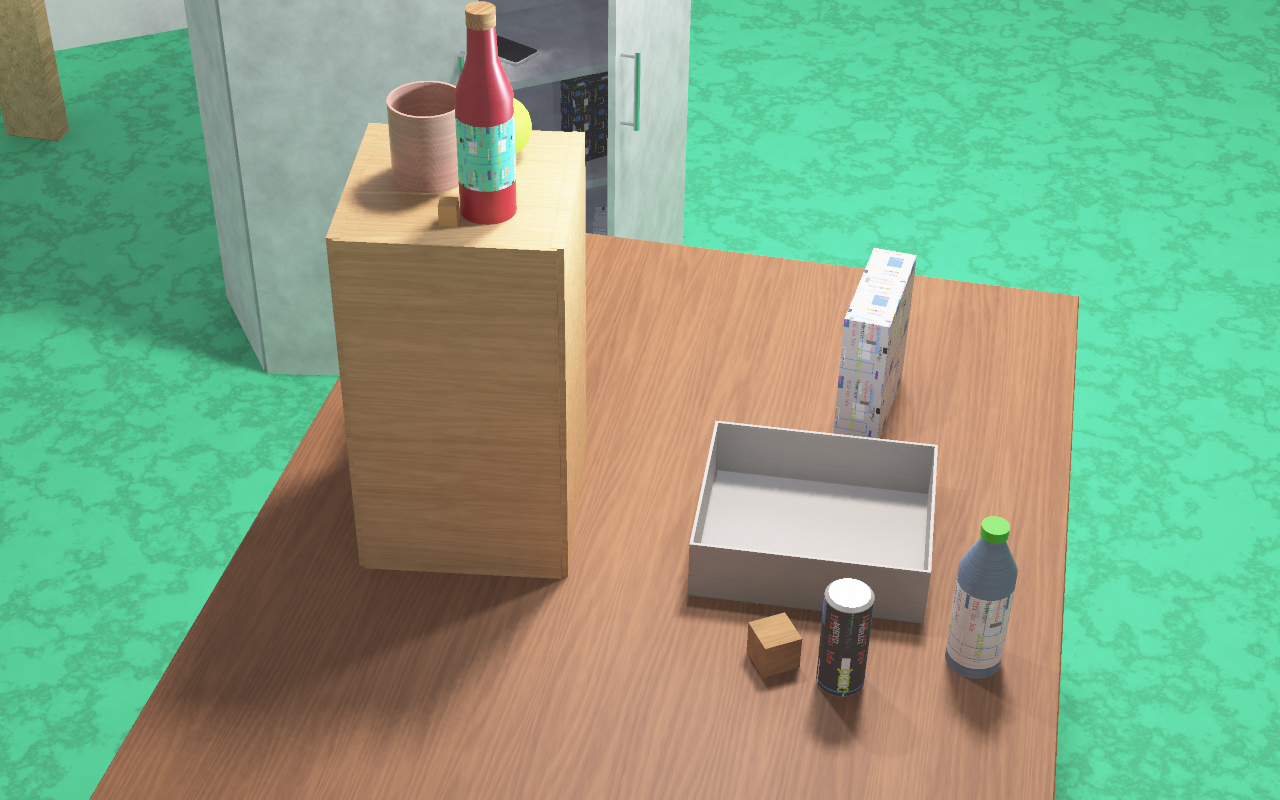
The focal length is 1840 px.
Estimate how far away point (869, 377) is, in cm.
230.0
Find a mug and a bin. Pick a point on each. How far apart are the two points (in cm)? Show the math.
Mug: pixel (423, 136), depth: about 193.8 cm
Bin: pixel (814, 518), depth: about 225.4 cm
Offset in the image plane: about 61.0 cm
Depth offset = 225.4 - 193.8 = 31.6 cm
Distance = sqrt(offset in the image plane^2 + depth offset^2) = sqrt(61.0^2 + 31.6^2) = 68.7 cm
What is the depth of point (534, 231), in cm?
192.1
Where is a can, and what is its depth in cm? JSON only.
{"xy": [844, 637], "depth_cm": 196.0}
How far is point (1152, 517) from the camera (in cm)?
333.4
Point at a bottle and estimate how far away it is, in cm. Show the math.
Pixel: (484, 124)
Edge pixels: (455, 114), (513, 112)
Span in the image = sqrt((513 - 455)^2 + (114 - 112)^2) = 58 px
Physical span: about 5.8 cm
Distance from the camera = focal length * physical span / span in the image = 1840 * 5.8 / 58 = 184.0 cm
